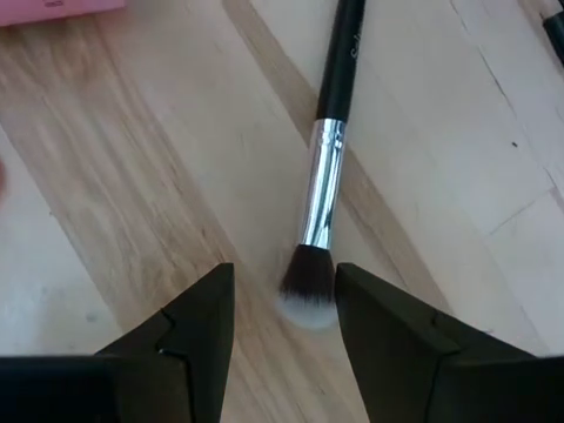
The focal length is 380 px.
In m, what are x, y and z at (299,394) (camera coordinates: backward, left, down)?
(-0.135, -0.006, 0.065)

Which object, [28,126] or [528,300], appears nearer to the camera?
[28,126]

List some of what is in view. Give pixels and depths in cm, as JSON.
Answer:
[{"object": "dark-handled brush", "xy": [322, 176], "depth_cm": 14.2}]

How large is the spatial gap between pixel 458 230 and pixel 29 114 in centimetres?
16.7

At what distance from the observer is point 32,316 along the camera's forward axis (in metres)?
0.12

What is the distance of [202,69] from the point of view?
14.1 centimetres

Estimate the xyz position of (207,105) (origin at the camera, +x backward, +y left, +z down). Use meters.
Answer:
(-0.140, 0.028, -0.039)

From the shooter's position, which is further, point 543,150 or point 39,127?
point 543,150

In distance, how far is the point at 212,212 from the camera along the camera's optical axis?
0.446 feet

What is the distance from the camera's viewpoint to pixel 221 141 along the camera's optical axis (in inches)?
5.50

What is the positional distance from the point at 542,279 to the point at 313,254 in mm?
102

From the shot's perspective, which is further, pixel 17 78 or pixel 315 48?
pixel 315 48

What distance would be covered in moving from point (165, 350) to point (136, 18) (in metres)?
0.13

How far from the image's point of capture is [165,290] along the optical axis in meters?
0.13

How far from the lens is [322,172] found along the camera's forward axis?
0.466 feet

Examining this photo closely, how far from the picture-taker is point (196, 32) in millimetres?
143

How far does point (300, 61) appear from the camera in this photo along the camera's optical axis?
0.496ft

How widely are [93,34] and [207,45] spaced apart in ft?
0.14
